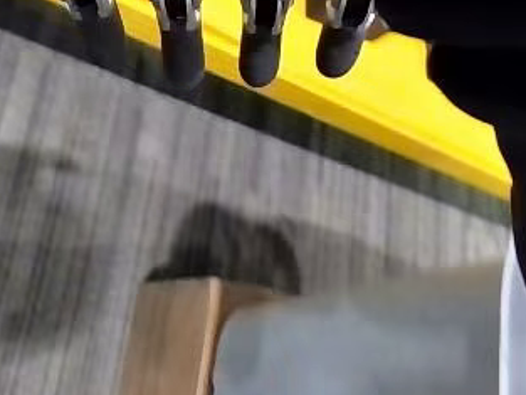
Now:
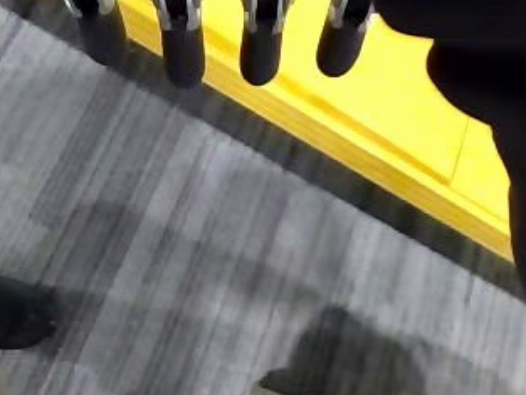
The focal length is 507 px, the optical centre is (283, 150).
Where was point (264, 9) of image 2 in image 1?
on the gripper
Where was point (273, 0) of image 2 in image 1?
on the gripper
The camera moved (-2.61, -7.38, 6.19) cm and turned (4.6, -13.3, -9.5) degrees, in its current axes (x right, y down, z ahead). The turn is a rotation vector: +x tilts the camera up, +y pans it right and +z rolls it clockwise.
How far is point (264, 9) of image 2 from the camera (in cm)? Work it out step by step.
Match in image 1: it moves with the camera, so can't triangulate
Estimated depth ≈ 15.3 cm
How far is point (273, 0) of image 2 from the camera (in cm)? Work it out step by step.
Match in image 1: it moves with the camera, so can't triangulate
Estimated depth ≈ 14.9 cm
